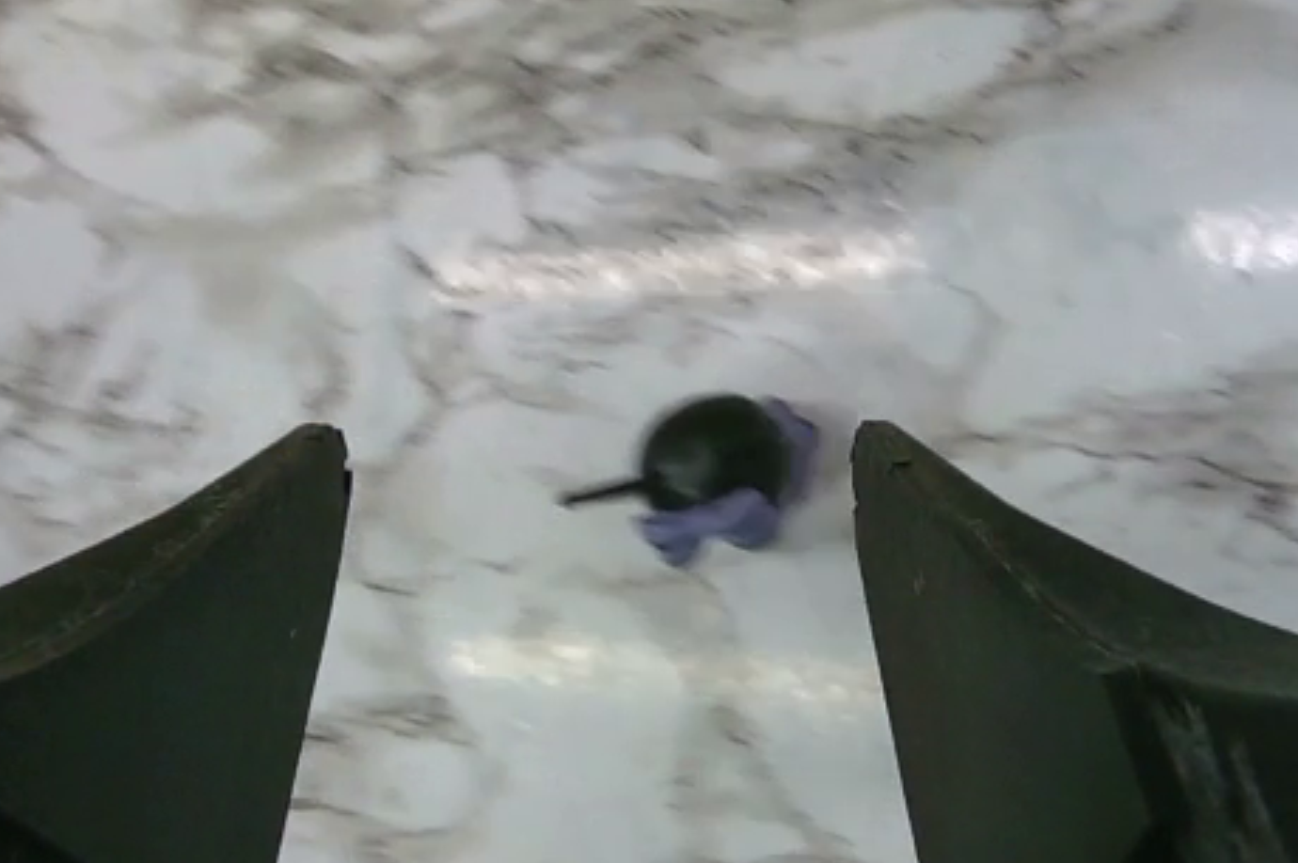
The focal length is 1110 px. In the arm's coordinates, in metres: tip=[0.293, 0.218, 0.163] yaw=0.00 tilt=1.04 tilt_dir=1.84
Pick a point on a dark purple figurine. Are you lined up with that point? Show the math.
Dark purple figurine: at (729, 458)
Going straight down, the gripper lands at: (854, 440)
Offset right in the picture ≈ -0.015 m
Offset up in the picture ≈ -0.003 m
Picture right, in the arm's axes = (cos(yaw), sin(yaw)) = (cos(0.00), sin(0.00)) = (1.000, 0.000)
Picture up, in the arm's axes = (-sin(yaw), cos(yaw)) = (0.000, 1.000)
Move = offset right × picture right + offset up × picture up = -0.015 × (1.000, 0.000) + (-0.003) × (0.000, 1.000) = (-0.015, -0.003) m
Target = tip + move = (0.293, 0.218) + (-0.015, -0.003) = (0.278, 0.215) m
Length of the move = √((-0.015)² + (-0.003)²) = 0.015 m
Lined up (within 0.02 m)? 0.015 < 0.02, so yes
